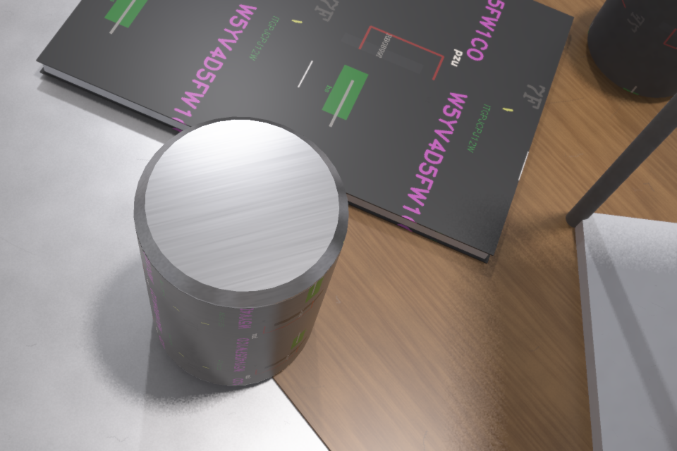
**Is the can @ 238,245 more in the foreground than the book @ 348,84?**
yes

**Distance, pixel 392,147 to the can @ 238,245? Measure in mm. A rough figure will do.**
about 163 mm

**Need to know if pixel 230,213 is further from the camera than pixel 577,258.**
no

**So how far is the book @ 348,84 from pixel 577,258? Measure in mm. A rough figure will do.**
about 150 mm

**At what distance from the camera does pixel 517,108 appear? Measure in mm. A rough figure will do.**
about 430 mm

